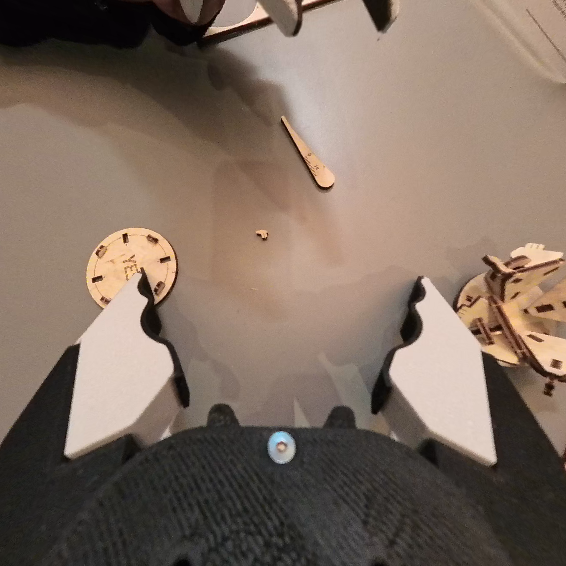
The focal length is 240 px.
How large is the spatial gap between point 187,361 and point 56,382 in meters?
0.071

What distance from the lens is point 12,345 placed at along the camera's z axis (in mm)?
136

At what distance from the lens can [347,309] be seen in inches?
5.49

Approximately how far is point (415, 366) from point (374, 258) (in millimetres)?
85

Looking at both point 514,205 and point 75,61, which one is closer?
point 514,205

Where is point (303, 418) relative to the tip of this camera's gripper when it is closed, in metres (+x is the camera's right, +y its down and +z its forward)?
(0.011, 0.088, -0.024)

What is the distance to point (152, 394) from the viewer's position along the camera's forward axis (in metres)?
0.063

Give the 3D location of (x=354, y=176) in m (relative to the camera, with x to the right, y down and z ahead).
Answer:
(0.047, -0.070, 0.155)

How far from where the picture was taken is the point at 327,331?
0.137 metres

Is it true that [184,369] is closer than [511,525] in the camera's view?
No

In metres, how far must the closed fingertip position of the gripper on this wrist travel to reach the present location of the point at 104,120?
0.158

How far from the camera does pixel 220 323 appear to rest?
13.9cm

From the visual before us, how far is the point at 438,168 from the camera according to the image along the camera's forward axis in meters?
0.156

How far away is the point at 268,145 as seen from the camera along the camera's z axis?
0.160m

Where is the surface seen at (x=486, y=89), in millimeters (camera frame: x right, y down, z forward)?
(143, -136, 167)

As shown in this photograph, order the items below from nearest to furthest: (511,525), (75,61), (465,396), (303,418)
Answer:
(511,525) → (465,396) → (303,418) → (75,61)

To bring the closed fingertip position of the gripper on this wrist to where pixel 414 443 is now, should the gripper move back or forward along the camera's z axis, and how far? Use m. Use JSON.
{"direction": "back", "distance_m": 0.091}

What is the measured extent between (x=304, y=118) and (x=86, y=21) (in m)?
0.164

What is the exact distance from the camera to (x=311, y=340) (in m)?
0.136

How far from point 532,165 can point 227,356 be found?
9.01 inches

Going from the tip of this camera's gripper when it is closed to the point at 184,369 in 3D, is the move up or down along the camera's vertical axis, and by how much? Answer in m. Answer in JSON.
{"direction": "down", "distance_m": 0.063}

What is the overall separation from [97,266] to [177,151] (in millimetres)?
90

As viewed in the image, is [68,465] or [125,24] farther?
[125,24]

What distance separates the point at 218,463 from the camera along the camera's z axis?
0.047 metres

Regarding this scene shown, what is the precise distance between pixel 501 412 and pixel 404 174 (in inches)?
5.61

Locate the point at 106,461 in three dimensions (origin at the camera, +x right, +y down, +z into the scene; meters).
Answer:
(-0.038, 0.038, 0.051)

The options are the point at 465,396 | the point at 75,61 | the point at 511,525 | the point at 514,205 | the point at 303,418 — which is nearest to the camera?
the point at 511,525
